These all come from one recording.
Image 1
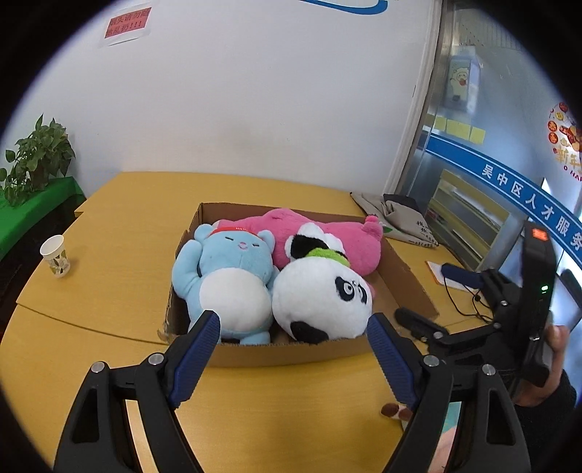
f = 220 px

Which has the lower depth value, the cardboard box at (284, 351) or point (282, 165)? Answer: The cardboard box at (284, 351)
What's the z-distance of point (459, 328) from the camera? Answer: 16.8 inches
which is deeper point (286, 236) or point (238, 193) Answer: Point (238, 193)
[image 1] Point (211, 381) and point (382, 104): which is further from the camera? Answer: Point (382, 104)
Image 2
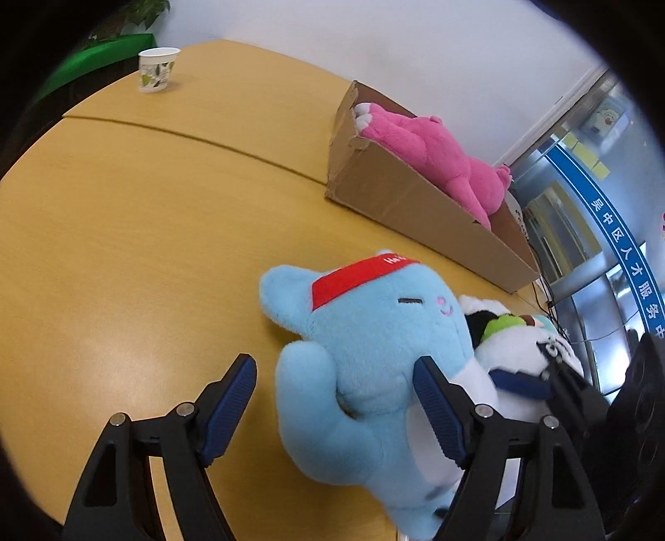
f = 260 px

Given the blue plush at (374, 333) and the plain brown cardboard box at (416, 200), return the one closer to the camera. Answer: The blue plush
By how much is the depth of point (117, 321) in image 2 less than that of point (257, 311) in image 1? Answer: 5.9 inches
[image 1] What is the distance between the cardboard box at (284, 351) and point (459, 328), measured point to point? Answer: 18.6 inches
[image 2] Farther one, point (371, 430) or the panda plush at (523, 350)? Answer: The panda plush at (523, 350)
